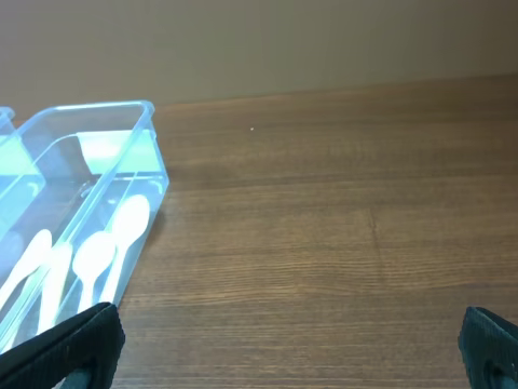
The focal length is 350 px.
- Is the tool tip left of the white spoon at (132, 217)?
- nope
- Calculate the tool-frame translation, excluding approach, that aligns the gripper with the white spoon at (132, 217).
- left by 164 millimeters and down by 100 millimeters
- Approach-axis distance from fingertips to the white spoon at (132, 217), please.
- 242 millimeters
